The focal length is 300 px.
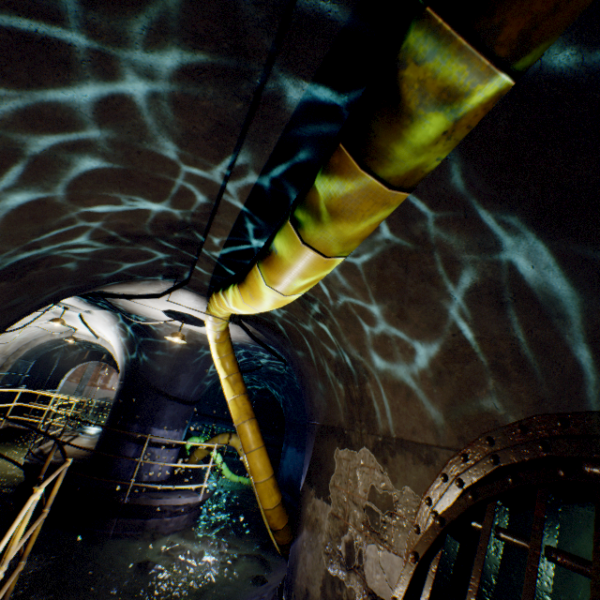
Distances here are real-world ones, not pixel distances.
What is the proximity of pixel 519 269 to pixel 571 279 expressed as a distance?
263 millimetres

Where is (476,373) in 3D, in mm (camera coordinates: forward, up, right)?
(2449, -601, 1443)

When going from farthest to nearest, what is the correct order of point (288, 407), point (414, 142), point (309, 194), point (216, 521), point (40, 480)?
point (288, 407), point (216, 521), point (40, 480), point (309, 194), point (414, 142)

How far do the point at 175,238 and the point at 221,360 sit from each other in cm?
313

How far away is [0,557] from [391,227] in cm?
387

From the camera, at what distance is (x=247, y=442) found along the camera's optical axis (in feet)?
17.9

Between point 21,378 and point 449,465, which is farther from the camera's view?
point 21,378

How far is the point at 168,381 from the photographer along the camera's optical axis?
8.42 meters

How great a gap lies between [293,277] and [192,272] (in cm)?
298

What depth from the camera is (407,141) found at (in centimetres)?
110

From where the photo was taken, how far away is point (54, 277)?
338 centimetres

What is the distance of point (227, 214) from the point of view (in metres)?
2.75

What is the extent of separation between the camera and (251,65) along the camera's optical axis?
1624 mm

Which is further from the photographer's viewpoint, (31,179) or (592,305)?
(31,179)

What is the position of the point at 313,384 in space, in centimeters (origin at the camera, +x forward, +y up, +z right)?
(487, -138, 22)

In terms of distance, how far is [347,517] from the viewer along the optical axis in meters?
3.65

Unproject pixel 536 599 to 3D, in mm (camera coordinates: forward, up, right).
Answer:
(1680, -1677, 1325)

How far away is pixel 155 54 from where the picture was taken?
1535 millimetres

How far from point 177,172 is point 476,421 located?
10.4ft

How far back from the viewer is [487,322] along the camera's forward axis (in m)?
2.27

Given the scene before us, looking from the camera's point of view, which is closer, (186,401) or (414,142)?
(414,142)

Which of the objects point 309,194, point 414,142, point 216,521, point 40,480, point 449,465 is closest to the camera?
point 414,142

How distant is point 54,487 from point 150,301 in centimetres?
333
